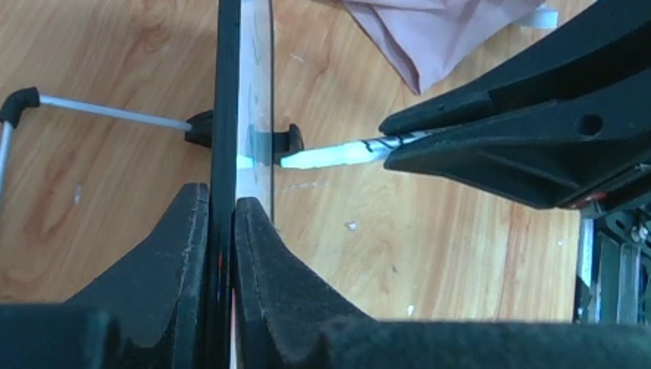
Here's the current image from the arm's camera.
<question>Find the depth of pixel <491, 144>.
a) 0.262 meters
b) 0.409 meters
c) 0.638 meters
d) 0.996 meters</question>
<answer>a) 0.262 meters</answer>
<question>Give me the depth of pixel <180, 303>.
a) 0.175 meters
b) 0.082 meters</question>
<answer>b) 0.082 meters</answer>
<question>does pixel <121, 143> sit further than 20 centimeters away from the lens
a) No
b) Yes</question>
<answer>b) Yes</answer>
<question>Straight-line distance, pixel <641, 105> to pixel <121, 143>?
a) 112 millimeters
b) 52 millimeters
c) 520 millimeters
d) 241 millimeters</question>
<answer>d) 241 millimeters</answer>
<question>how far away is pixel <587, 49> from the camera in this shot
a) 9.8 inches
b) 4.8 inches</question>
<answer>a) 9.8 inches</answer>
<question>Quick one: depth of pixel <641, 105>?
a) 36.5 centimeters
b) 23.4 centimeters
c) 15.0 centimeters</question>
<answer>b) 23.4 centimeters</answer>
